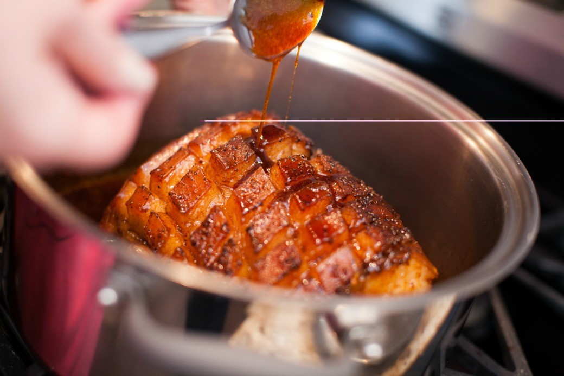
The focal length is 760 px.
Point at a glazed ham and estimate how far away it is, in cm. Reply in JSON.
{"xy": [268, 212], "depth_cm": 39.6}
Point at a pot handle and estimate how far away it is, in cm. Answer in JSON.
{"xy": [210, 351], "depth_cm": 30.9}
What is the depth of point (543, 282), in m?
0.541
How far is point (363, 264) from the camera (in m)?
0.388
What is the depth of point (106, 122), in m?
0.311
